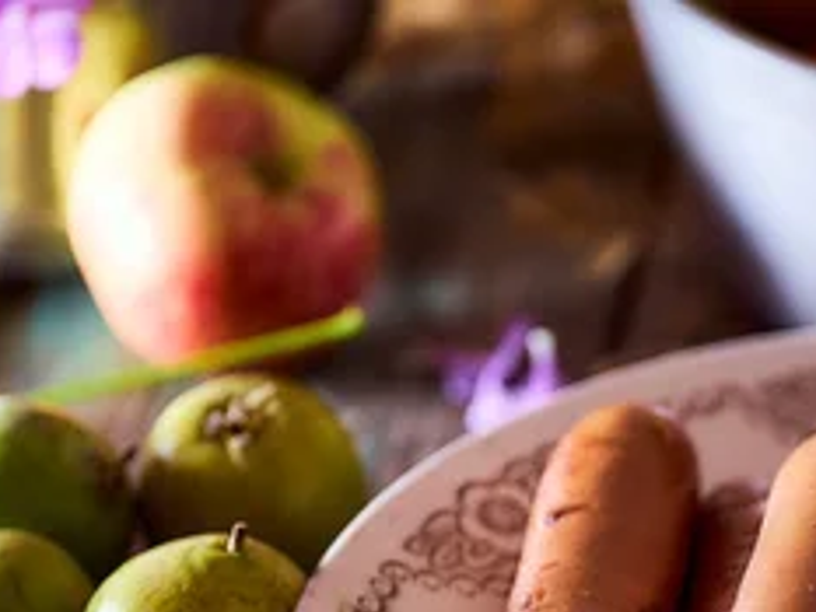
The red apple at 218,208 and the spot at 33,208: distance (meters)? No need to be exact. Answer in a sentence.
Between the red apple at 218,208 and the spot at 33,208, the distance is 0.09 m.
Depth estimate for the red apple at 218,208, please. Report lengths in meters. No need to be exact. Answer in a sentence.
The image puts the red apple at 218,208 at a depth of 1.00 m.
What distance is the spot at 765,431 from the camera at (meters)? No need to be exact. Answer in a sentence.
Along the camera's viewing axis, the spot at 765,431 is 0.91 m out.
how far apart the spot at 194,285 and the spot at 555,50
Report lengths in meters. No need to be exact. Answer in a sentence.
The straight-line distance between the spot at 194,285 and the spot at 555,50 is 0.26 m.
